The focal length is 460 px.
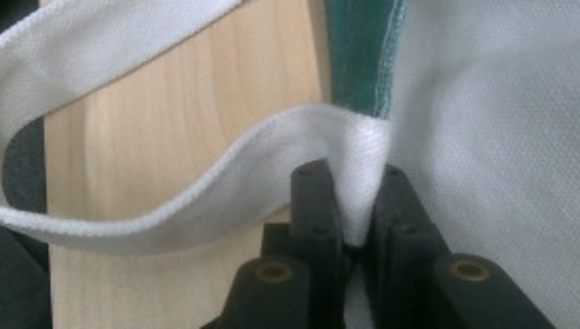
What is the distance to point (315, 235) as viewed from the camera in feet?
0.25

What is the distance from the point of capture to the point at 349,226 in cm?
9.0

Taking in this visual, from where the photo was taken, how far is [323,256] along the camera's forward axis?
0.251 feet

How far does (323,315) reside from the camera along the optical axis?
77mm

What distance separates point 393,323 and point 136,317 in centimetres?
6.0

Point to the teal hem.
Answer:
(372,9)

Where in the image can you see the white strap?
(125,235)

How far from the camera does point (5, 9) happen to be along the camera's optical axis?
187 millimetres

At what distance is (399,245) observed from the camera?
0.07 m

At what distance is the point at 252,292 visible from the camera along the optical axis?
2.58 inches

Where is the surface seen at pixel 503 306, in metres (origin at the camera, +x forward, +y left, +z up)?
(0.061, -0.029, -0.019)

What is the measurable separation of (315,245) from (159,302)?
48 millimetres

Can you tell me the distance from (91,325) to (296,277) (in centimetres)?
7.5

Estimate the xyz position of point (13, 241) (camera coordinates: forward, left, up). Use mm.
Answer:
(161, 96, -27)

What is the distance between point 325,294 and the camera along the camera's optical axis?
77 mm
